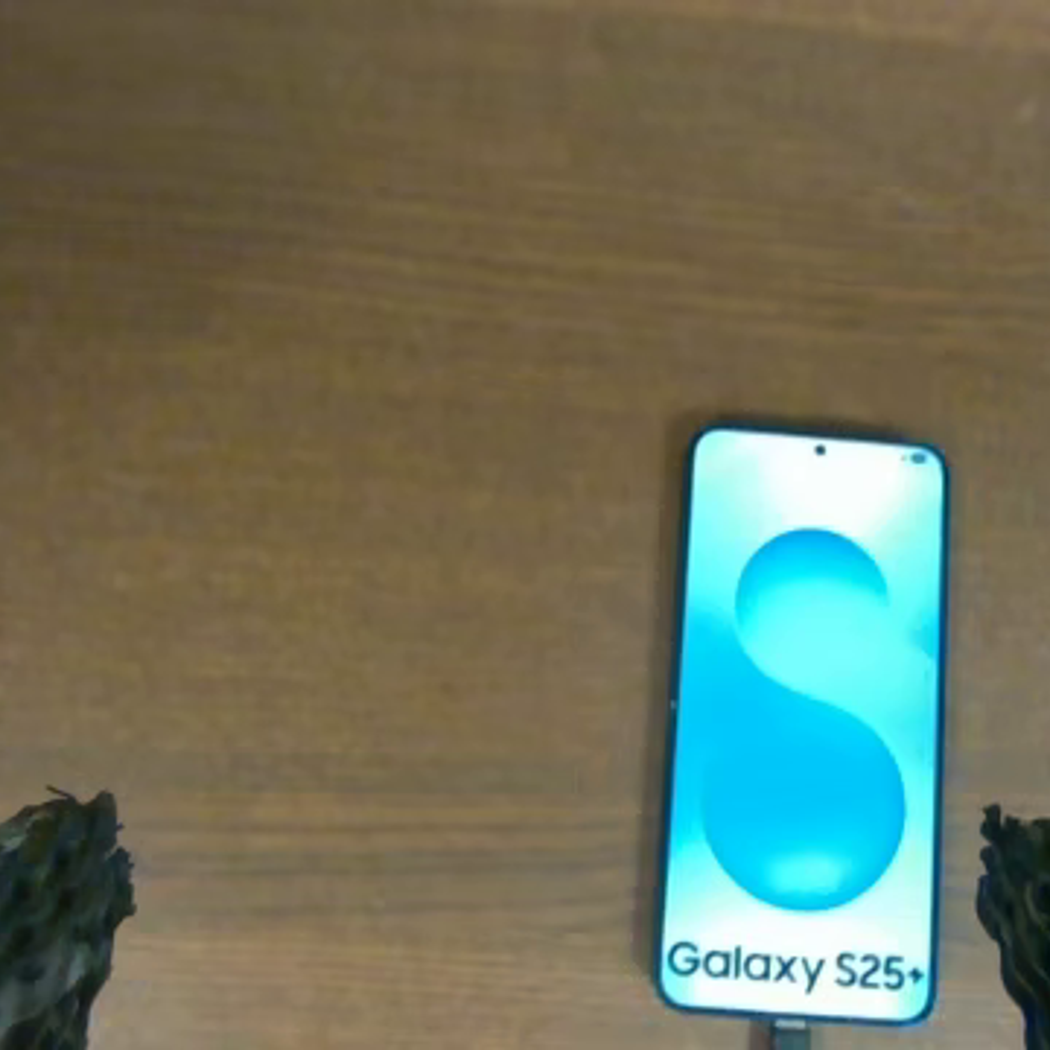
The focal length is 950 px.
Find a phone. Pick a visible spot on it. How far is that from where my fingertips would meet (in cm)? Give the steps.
Where the fingertips would meet: pixel (563, 862), depth ≈ 9.5 cm
Phone: pixel (800, 818), depth ≈ 25.6 cm
Forward = object depth - fingertip depth = 25.6 - 9.5 = 16.1 cm
Right of the fingertips ≈ 6.3 cm
Down from the fingertips ≈ 4.5 cm
Total distance = √(forward² + right² + down²) = √(16.1² + 6.3² + 4.5²) = 17.9 cm
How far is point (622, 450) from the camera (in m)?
0.28
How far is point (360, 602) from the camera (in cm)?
26.7
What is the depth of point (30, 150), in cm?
28.2
